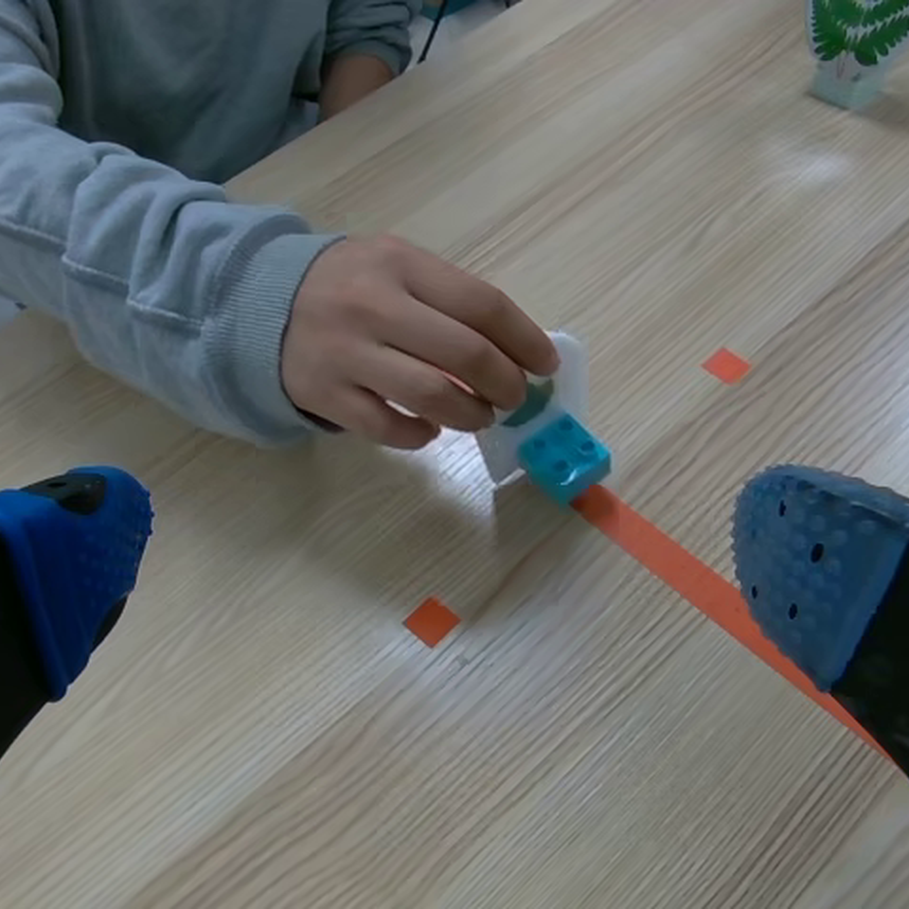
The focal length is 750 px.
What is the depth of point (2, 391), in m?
0.501
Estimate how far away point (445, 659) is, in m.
0.344
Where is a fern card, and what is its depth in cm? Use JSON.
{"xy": [858, 36], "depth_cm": 48.5}
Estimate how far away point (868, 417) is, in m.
0.375
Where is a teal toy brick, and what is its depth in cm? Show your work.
Location: (563, 459)
Edges: (538, 432), (592, 486)
Size in pixels = √((592 − 538)² + (486 − 432)²) = 76 px
Real size ≈ 3.7 cm
Distance = focal length × real size / size in pixels = 750 × 3.7 / 76 = 36.5 cm
